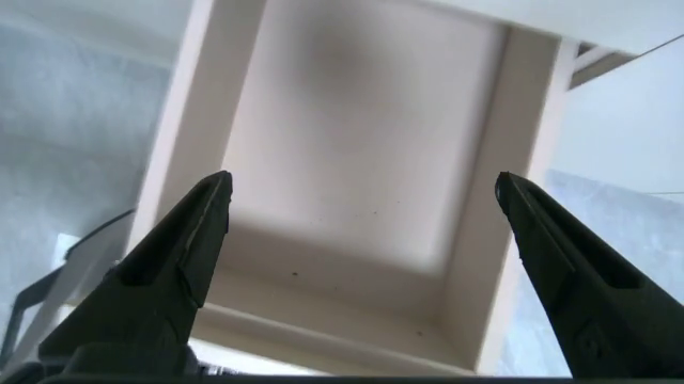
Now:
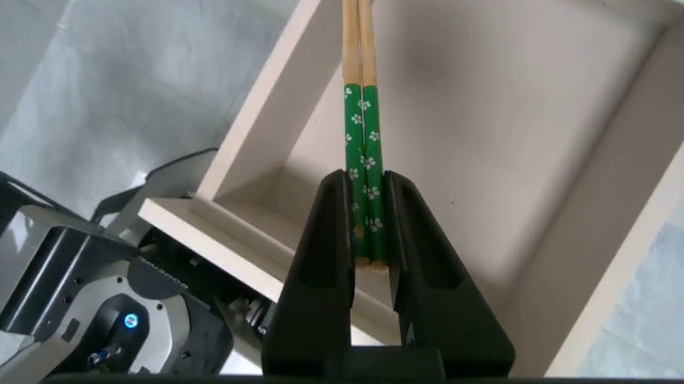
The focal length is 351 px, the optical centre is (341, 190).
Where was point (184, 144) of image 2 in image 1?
[101, 205]
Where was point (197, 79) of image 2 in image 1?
[98, 135]
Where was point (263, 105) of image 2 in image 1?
[166, 177]
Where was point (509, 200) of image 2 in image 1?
[423, 198]
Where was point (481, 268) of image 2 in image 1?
[414, 265]
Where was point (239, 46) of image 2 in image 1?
[136, 91]
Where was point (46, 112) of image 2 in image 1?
out of view
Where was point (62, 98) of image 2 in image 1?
out of view
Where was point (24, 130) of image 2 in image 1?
out of view
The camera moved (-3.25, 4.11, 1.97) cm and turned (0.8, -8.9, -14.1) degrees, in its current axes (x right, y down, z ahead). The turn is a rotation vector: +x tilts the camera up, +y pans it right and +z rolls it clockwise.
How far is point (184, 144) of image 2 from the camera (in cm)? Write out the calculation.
Same point in image 1: (101, 205)
Lens distortion: small
Corrected for the turn = (101, 205) rotated by (-0.8, 8.9, 14.1) degrees = (176, 161)
Disparity in y = 161 - 144 = 17 px
Pixels from centre = 161 - 190 = -29 px
Depth = (focal length * move down - pixels from centre * move ahead) / disparity = (351 * 4.11 - (-29) * 1.97) / 17 = (1442.61 - (-57.13)) / 17 = 1499.74 / 17 = 88.2 cm
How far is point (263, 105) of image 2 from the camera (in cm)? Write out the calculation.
Same point in image 1: (166, 177)
Lens distortion: small
Corrected for the turn = (166, 177) rotated by (-0.8, 8.9, 14.1) degrees = (236, 149)
Disparity in y = 149 - 105 = 44 px
Pixels from centre = 149 - 190 = -41 px
Depth = (focal length * move down - pixels from centre * move ahead) / disparity = (351 * 4.11 - (-41) * 1.97) / 44 = (1442.61 - (-80.77)) / 44 = 1523.38 / 44 = 34.6 cm
